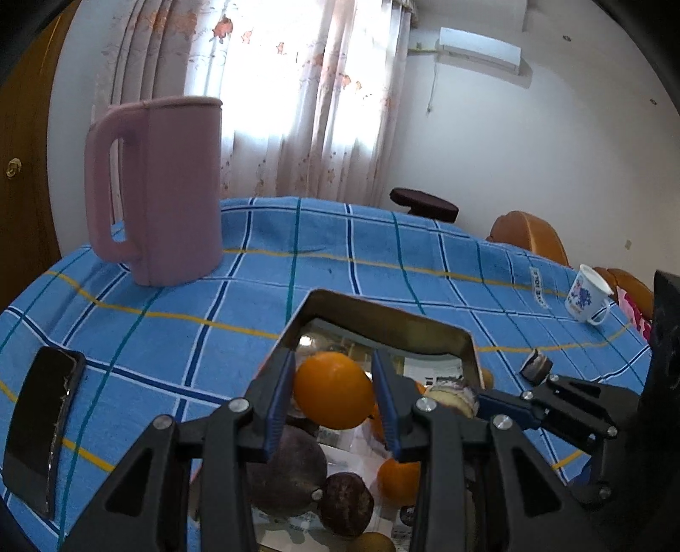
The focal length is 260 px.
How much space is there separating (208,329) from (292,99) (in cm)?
127.5

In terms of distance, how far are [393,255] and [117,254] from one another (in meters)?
0.36

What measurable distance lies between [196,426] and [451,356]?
21.7 cm

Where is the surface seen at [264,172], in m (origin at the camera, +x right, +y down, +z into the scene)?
(-0.319, -0.553, 1.097)

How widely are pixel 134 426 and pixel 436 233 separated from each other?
459 mm

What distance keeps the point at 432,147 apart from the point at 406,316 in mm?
2505

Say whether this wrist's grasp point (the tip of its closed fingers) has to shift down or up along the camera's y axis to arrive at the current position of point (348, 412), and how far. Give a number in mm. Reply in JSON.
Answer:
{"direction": "down", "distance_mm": 19}

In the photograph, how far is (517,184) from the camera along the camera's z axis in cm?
182.7

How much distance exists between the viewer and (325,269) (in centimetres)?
34.2

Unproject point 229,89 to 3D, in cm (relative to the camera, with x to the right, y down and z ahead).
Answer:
(-39.3, -76.9, 71.4)

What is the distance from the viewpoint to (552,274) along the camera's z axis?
1.362ft

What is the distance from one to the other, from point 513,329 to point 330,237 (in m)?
0.30

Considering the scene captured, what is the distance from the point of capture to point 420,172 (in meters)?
2.25

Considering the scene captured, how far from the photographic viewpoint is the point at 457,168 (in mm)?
2064

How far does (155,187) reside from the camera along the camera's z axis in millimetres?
203

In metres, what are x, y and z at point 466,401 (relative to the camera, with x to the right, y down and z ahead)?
(0.067, 0.056, 0.109)

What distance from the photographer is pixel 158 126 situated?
0.558 feet

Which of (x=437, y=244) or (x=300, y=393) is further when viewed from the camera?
(x=437, y=244)

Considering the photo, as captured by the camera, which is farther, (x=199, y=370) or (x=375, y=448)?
(x=199, y=370)

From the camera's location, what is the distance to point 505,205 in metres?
1.97

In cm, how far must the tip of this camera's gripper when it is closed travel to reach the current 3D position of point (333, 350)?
9.5

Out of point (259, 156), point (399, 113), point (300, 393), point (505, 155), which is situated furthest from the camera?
point (399, 113)

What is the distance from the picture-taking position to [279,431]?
7.9 cm

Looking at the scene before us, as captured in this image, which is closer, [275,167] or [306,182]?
[275,167]

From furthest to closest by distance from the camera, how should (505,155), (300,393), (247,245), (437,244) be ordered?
(505,155), (437,244), (247,245), (300,393)

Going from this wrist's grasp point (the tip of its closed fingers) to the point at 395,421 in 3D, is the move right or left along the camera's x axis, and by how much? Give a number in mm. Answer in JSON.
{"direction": "right", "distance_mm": 20}

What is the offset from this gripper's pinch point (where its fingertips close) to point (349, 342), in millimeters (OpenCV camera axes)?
(15, 12, 102)
